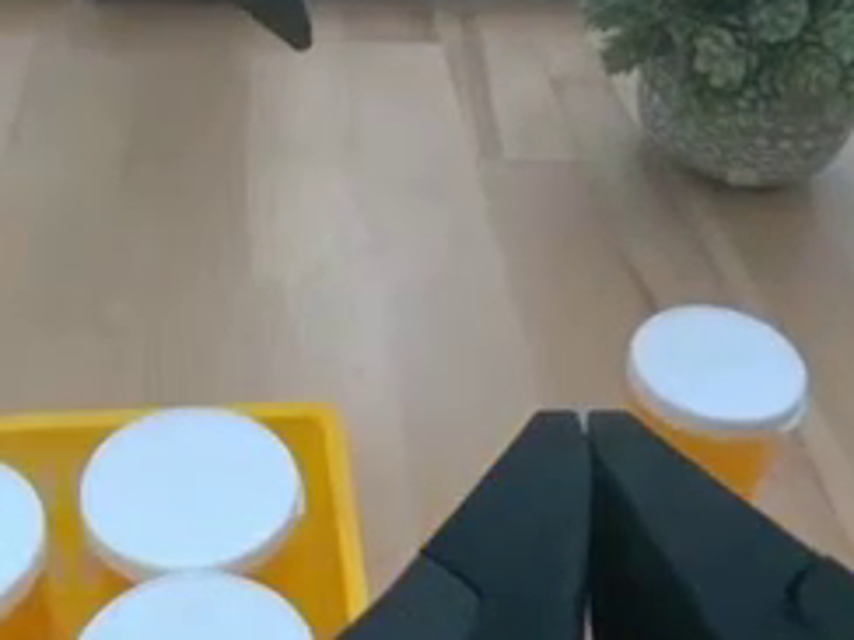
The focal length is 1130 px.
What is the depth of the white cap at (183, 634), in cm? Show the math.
Physical span ≈ 4.0 cm
Edge pixels: (82, 634), (309, 634)
Apparent span = 309 - 82 = 227 px
Depth = focal length · physical span / apparent span = 1130 · 4.0 / 227 = 19.9 cm
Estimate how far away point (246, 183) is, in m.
0.436
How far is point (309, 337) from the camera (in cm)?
37.1
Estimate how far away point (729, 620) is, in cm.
6.7
